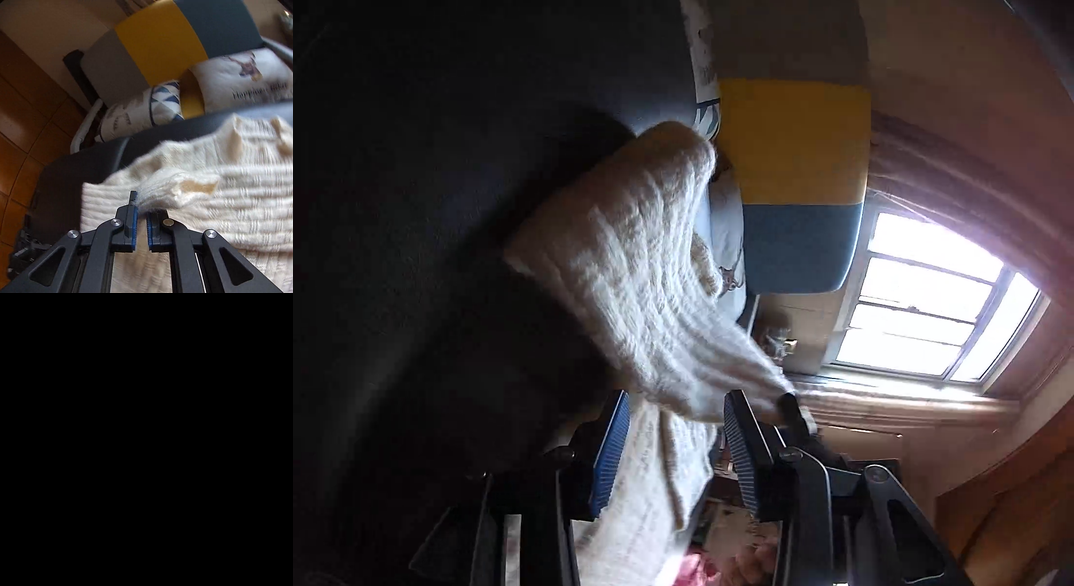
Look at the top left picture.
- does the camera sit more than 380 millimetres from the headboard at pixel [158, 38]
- yes
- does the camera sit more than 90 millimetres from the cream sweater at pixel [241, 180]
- yes
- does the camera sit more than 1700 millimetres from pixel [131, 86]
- no
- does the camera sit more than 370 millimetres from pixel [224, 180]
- no
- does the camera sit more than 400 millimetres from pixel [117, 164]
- no
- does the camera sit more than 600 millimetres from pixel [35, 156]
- yes
